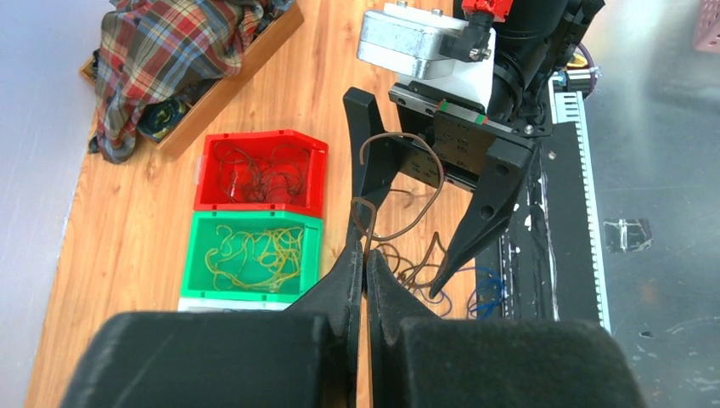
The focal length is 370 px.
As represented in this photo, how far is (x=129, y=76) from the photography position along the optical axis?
0.537 metres

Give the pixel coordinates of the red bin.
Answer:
[255, 200]

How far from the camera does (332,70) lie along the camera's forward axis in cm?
63.9

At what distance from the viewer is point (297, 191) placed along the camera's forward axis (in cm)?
58.5

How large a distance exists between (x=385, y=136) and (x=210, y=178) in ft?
1.251

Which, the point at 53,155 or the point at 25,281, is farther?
the point at 53,155

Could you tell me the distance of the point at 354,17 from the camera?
2.162ft

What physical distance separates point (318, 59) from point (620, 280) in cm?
57.7

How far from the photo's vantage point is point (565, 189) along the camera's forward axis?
1.710 feet

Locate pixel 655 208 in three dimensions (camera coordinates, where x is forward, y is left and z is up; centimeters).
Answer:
(49.5, -39.5, -0.1)

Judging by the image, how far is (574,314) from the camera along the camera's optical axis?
480 millimetres

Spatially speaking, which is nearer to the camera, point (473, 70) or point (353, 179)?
point (473, 70)

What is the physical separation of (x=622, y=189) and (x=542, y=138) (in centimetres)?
12.9

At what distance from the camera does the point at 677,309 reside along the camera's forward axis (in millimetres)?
461

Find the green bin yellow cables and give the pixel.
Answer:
(255, 256)

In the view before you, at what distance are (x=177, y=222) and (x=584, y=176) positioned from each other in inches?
25.31

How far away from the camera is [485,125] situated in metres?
0.202

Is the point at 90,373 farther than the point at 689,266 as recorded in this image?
No

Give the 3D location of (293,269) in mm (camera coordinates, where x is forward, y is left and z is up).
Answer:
(546, 109, -92)
